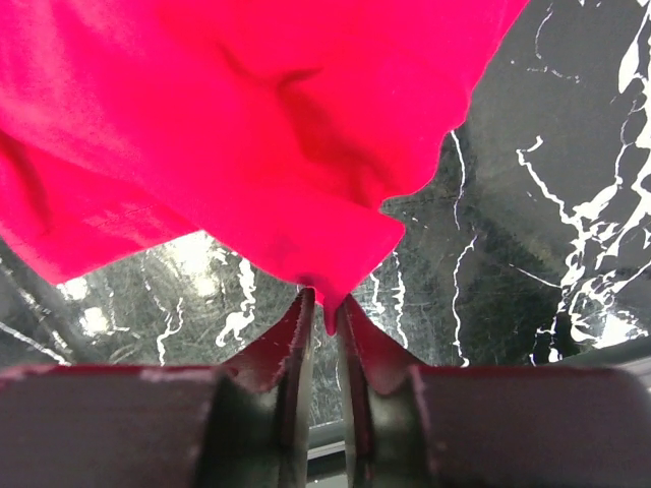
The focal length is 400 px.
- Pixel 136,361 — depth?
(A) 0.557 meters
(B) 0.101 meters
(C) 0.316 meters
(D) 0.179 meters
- (D) 0.179 meters
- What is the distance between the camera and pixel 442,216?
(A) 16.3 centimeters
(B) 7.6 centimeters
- (A) 16.3 centimeters
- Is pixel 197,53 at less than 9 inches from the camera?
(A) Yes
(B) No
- (A) Yes
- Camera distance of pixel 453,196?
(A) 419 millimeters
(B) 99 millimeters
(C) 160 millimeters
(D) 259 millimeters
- (C) 160 millimeters
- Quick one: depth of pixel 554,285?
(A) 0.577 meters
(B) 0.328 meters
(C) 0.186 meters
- (C) 0.186 meters
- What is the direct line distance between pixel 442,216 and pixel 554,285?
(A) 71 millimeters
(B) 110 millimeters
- (A) 71 millimeters
